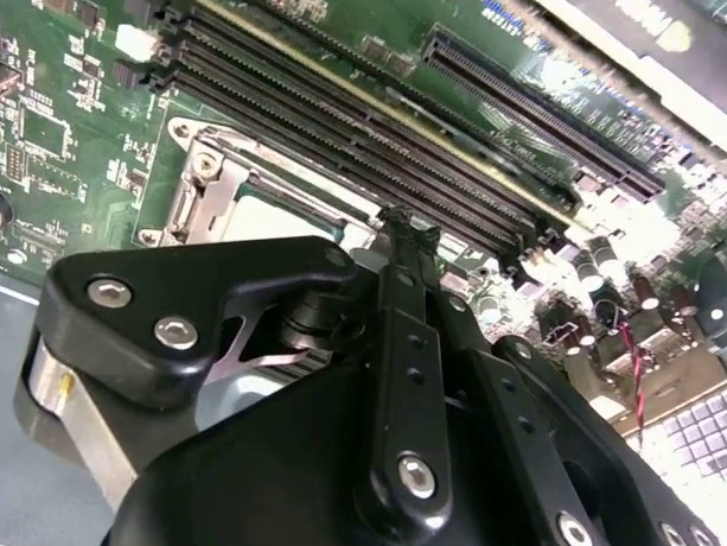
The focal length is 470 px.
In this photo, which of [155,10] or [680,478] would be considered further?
[680,478]

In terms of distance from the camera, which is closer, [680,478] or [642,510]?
[642,510]

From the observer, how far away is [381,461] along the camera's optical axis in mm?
62

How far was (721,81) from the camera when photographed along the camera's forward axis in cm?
7.3

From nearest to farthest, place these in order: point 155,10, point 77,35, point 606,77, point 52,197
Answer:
point 606,77
point 155,10
point 77,35
point 52,197

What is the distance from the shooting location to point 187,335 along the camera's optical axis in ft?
0.24

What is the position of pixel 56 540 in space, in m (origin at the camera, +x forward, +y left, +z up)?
(0.171, 0.112, -0.098)

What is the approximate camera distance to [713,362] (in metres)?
0.17

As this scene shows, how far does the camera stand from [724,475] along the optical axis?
158 millimetres

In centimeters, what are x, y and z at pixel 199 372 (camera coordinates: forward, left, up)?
(7.0, 2.4, -1.5)

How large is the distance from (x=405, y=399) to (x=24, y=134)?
0.585 ft

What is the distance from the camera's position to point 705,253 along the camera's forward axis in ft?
0.57

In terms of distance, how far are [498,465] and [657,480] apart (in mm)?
37

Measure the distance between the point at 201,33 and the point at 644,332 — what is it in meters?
0.20

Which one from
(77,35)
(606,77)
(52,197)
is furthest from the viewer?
(52,197)

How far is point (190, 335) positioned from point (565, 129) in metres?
0.12

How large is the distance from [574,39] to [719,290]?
154mm

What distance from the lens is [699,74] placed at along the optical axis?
7.3 centimetres

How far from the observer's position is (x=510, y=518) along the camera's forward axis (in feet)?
0.22

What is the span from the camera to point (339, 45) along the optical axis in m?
0.14

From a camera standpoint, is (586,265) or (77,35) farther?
(586,265)

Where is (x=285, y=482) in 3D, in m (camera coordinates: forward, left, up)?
(0.061, 0.010, -0.027)

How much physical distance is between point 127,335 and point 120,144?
13.0cm
